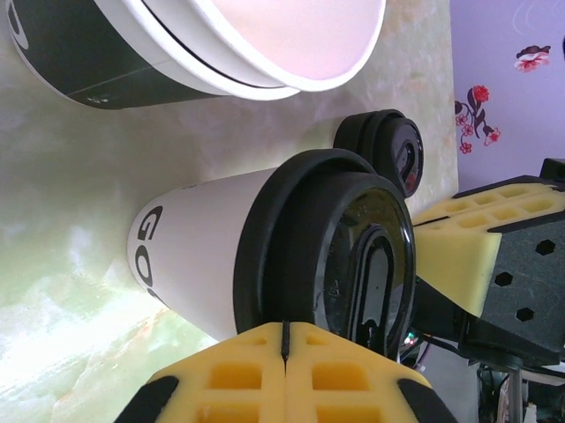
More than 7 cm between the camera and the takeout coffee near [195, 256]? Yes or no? yes
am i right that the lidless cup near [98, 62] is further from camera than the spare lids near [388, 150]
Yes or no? no
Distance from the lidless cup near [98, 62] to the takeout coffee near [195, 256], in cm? 6.6 cm
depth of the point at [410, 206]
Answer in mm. 439 mm
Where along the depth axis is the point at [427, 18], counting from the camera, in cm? 46.0 cm
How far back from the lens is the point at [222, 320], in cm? 10.7 cm
